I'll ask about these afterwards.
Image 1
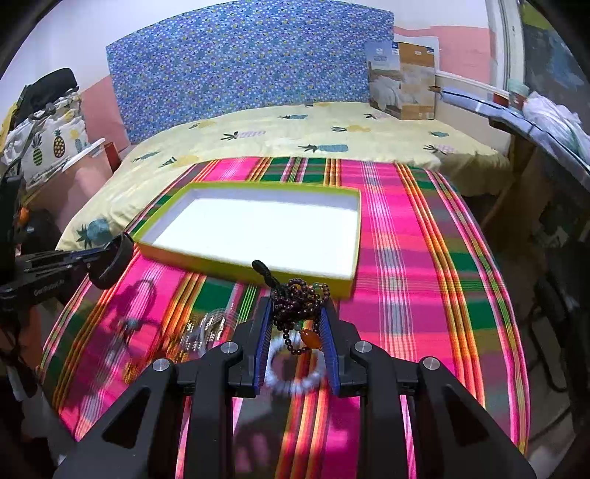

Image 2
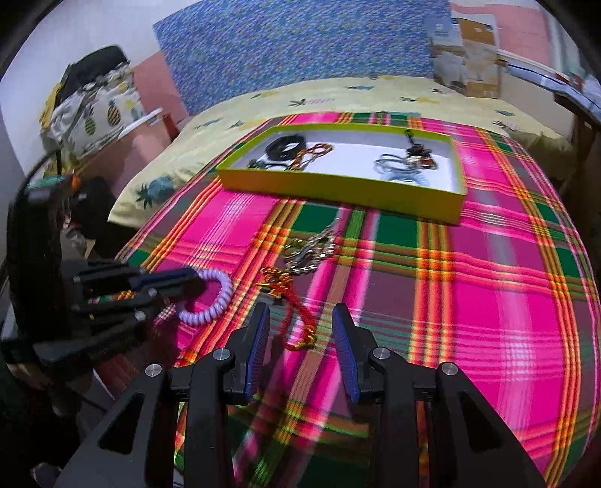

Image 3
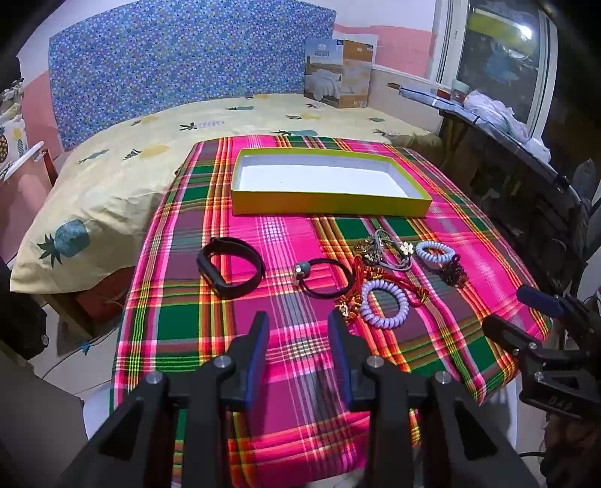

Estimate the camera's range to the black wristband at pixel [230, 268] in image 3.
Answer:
approx. 0.216 meters
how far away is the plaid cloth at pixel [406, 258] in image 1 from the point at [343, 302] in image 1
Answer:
approx. 0.096 meters
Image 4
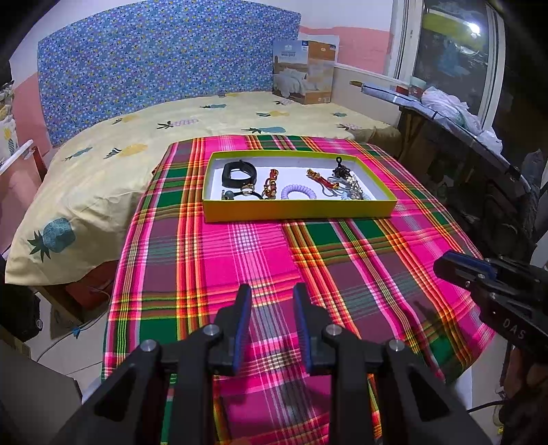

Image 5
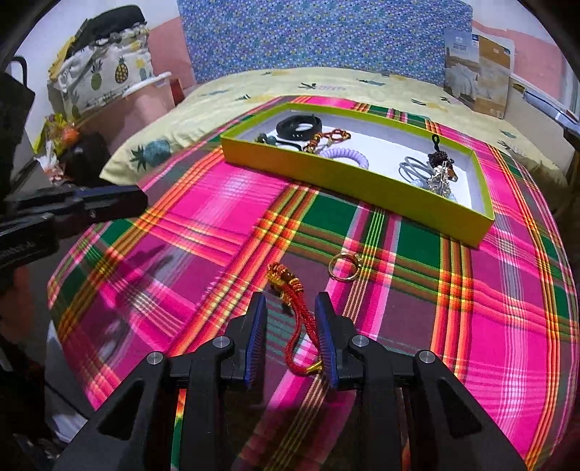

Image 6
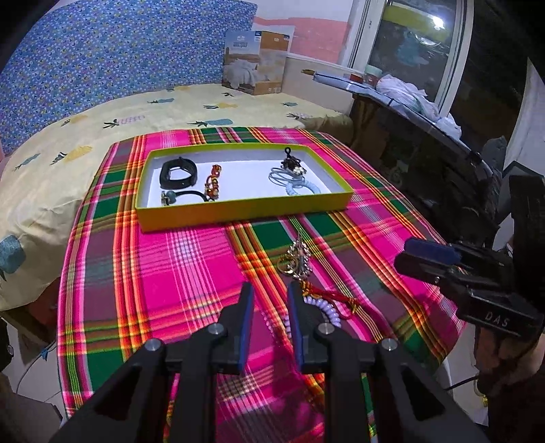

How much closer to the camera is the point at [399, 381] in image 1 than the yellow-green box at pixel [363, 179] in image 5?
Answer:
0.103 meters
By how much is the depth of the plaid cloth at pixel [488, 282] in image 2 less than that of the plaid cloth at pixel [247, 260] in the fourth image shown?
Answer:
0.089 meters
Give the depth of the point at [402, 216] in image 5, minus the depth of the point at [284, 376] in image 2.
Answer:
0.046 meters
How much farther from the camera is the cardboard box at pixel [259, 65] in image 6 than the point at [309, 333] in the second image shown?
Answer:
0.939 meters
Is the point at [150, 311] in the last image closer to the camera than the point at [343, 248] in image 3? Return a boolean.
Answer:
true
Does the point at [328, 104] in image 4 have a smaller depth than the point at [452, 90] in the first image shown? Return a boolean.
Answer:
false
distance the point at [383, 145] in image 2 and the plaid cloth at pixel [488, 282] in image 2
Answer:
approx. 0.235 meters
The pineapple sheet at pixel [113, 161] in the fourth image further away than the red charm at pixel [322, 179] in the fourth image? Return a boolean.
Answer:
true
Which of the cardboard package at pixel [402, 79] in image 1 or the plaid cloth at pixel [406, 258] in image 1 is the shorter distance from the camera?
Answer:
the plaid cloth
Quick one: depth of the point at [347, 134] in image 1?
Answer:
approx. 0.825 meters
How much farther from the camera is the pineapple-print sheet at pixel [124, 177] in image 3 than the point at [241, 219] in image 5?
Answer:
0.283 meters
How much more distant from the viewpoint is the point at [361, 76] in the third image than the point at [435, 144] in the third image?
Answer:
approx. 0.155 meters
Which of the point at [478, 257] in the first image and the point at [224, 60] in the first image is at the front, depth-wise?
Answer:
the point at [478, 257] in the first image
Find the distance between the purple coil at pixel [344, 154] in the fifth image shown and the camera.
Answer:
approx. 0.223 meters
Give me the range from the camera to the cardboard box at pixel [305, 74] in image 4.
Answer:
approx. 1.130 meters
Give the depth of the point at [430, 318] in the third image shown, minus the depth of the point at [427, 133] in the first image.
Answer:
-0.713 meters
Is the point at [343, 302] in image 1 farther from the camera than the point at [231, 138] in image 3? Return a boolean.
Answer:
false
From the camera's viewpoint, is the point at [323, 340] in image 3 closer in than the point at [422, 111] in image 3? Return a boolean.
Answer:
true
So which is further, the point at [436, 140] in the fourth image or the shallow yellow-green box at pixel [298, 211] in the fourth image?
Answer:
the point at [436, 140] in the fourth image
